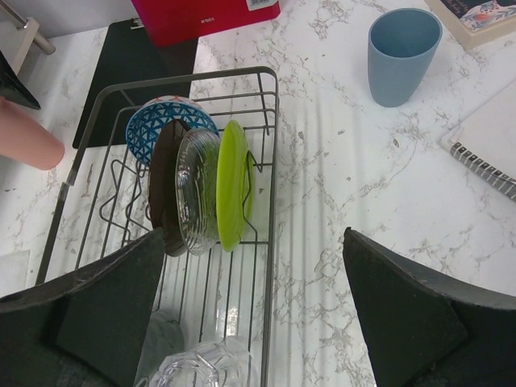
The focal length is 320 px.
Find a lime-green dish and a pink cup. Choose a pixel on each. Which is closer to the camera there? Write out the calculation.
Lime-green dish: pixel (234, 165), depth ~ 31.4 cm
Pink cup: pixel (26, 143), depth ~ 48.8 cm
Compare the depths: 31.4 < 48.8
Closer to the camera: lime-green dish
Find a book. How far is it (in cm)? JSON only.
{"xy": [476, 22], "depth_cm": 42.7}
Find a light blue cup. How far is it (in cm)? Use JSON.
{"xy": [405, 35], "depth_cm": 38.8}
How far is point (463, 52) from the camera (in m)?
0.445
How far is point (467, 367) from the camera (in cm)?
6.5
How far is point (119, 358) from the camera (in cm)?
10.2
